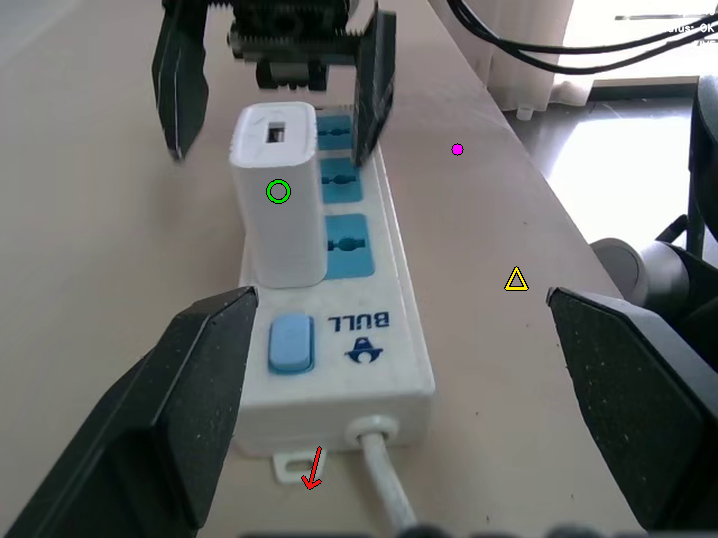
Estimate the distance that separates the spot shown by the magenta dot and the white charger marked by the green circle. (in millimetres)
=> approximately 186 mm
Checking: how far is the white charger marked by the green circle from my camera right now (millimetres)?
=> approximately 120 mm
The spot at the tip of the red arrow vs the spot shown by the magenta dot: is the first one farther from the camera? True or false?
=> false
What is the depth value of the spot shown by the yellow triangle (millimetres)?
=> approximately 200 mm
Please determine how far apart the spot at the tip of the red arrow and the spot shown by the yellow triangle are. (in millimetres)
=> approximately 124 mm
